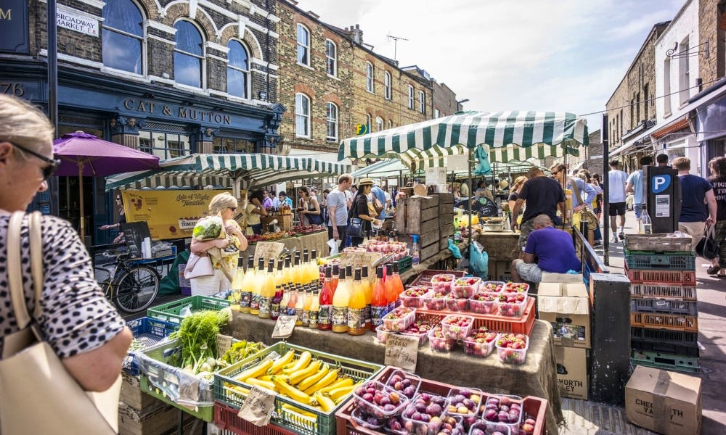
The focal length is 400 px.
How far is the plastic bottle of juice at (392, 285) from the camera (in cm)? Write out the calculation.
Edge pixels: (387, 263), (394, 308)
Actual span ≈ 36.3 cm
Span in pixels = √((394 - 387)² + (308 - 263)²) = 46 px
Distance = focal length · actual span / span in pixels = 400 · 36.3 / 46 = 315.7 cm
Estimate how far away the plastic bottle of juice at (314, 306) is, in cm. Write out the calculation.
Edge pixels: (315, 288), (313, 328)
Actual span ≈ 29.8 cm
Span in pixels = √((315 - 313)² + (328 - 288)²) = 40 px
Distance = focal length · actual span / span in pixels = 400 · 29.8 / 40 = 298.0 cm
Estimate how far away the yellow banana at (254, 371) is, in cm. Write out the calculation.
Edge pixels: (236, 379), (273, 360)
Actual span ≈ 27.2 cm
Span in pixels = √((273 - 236)² + (379 - 360)²) = 42 px
Distance = focal length · actual span / span in pixels = 400 · 27.2 / 42 = 259.0 cm
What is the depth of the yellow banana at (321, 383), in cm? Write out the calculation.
Edge pixels: (307, 394), (338, 371)
Actual span ≈ 24.6 cm
Span in pixels = √((338 - 307)² + (394 - 371)²) = 39 px
Distance = focal length · actual span / span in pixels = 400 · 24.6 / 39 = 252.3 cm
